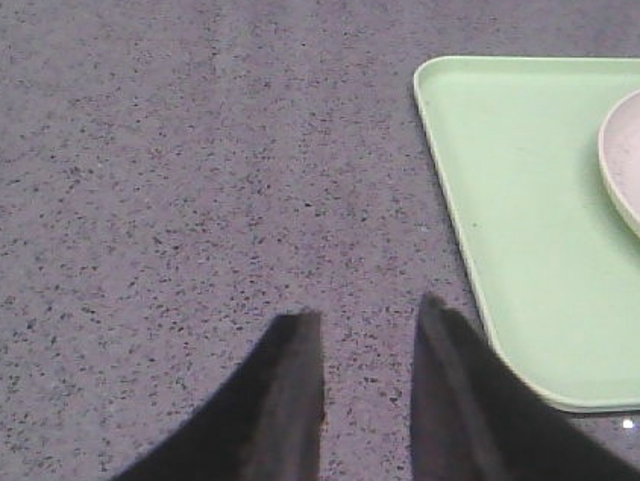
**Question:** Measured from the camera, is pixel (449, 263) farther than pixel (607, 454)? Answer in JSON.
**Answer:** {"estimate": true}

**Question:** does pixel (490, 90) sit further than 20 cm away from the lens
Answer in JSON.
**Answer:** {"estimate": true}

**Question:** How far from the camera would you say pixel (279, 129) is? Give it in cm. Answer in JSON.
**Answer:** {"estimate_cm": 44.2}

**Question:** What is the depth value of pixel (480, 108)? Give it in cm. Answer in JSON.
**Answer:** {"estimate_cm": 46.8}

**Question:** If I'm looking through this camera, how far away is pixel (338, 437)? Give it in cm. Answer in JSON.
**Answer:** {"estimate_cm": 30.7}

